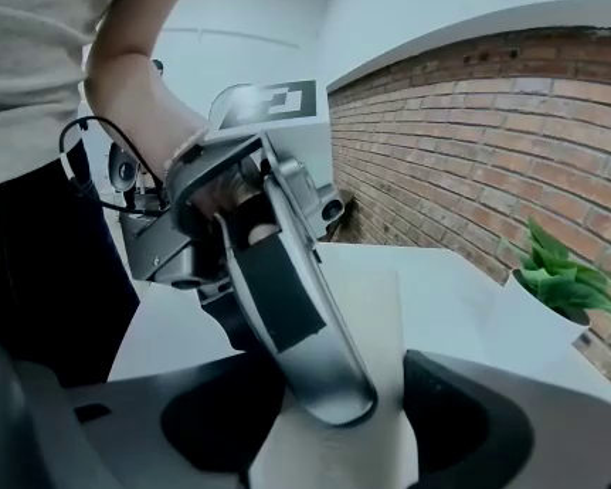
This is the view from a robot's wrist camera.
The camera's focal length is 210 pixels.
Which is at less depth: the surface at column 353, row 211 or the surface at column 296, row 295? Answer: surface at column 296, row 295
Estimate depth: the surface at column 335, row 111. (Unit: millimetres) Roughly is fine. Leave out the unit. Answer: 1774
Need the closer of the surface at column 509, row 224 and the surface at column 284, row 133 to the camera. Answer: surface at column 284, row 133
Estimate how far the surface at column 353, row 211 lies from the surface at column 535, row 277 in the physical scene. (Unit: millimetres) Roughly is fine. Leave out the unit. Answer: 1223
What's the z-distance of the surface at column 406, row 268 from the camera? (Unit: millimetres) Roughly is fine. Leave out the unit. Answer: 358
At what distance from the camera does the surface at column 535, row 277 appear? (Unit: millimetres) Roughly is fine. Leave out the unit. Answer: 127
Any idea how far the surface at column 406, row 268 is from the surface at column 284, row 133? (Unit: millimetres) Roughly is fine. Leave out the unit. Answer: 328
